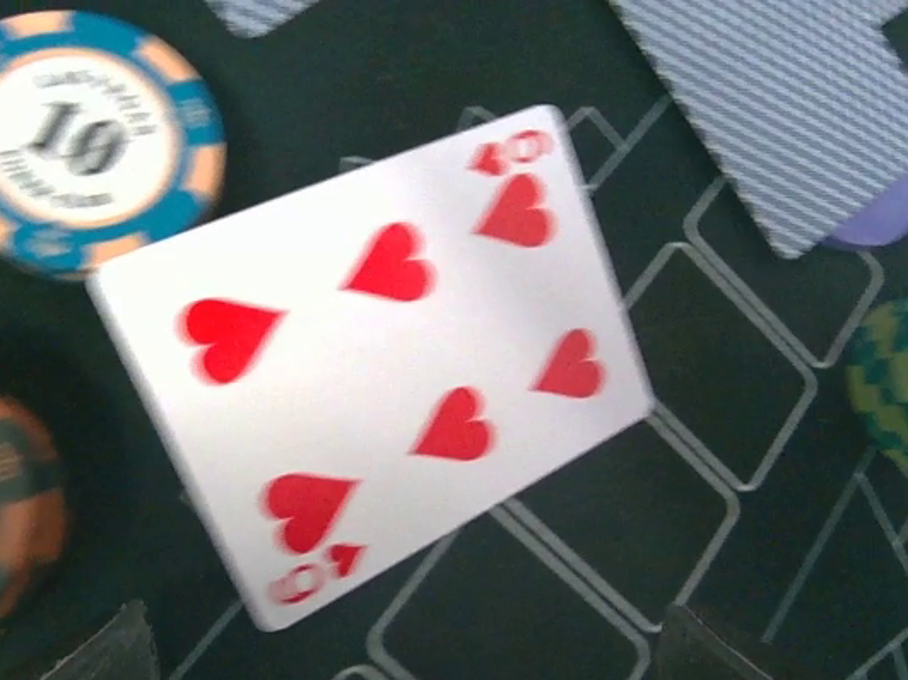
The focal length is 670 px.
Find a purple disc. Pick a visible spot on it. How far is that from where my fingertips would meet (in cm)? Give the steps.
Where the fingertips would meet: pixel (407, 644), depth ≈ 9.6 cm
Purple disc: pixel (886, 221), depth ≈ 15.2 cm
Ahead = object depth - fingertip depth = 15.2 - 9.6 = 5.6 cm
Right of the fingertips ≈ 11.2 cm
Down from the fingertips ≈ -7.7 cm
Distance = sqrt(ahead^2 + right^2 + down^2) = sqrt(5.6^2 + 11.2^2 + (-7.7)^2) = 14.7 cm
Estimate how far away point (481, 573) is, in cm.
11.8
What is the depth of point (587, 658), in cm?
12.1
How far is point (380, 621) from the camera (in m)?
0.11
